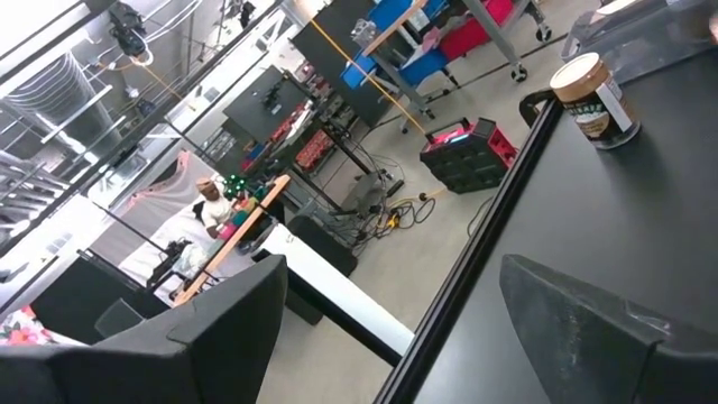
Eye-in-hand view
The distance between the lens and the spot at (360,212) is 3.38 metres.
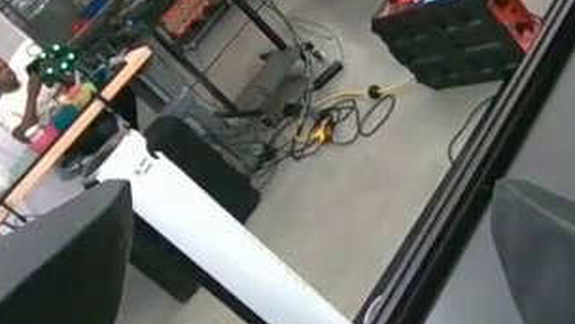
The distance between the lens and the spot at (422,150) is 2.23 metres.
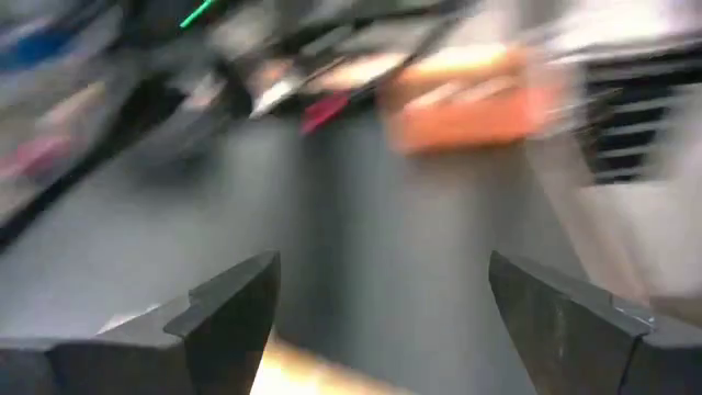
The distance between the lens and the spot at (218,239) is 0.41 metres.
